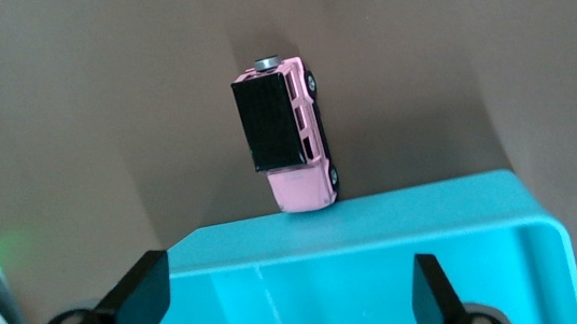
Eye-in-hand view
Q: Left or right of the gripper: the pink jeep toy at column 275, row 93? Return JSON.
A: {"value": "left"}
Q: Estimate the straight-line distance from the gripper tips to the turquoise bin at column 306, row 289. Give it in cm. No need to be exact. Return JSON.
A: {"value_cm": 25}
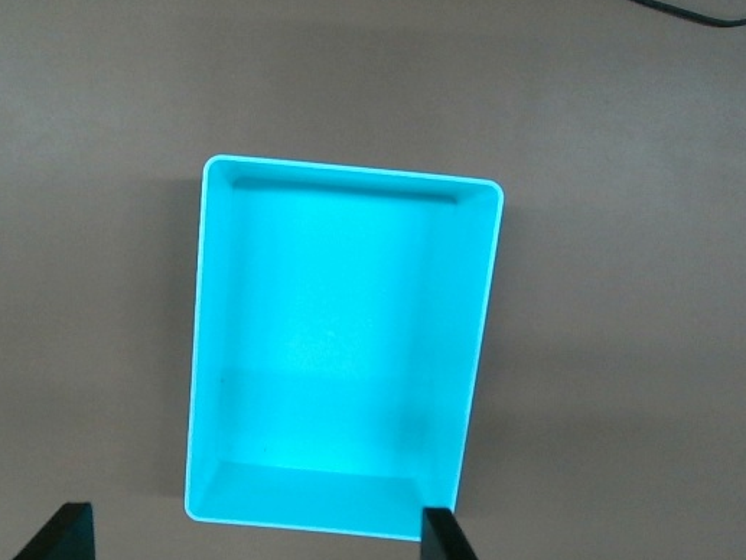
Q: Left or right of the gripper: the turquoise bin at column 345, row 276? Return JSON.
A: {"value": "right"}
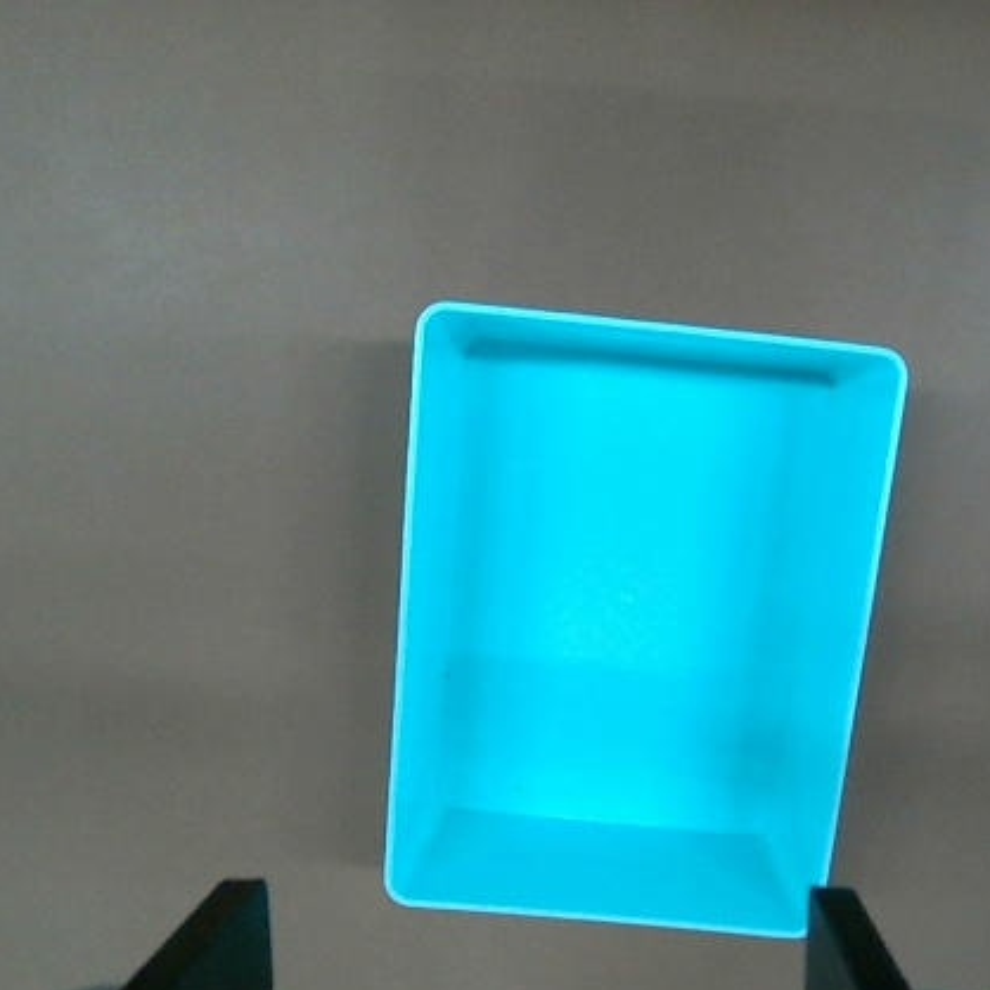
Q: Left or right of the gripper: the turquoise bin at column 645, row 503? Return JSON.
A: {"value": "right"}
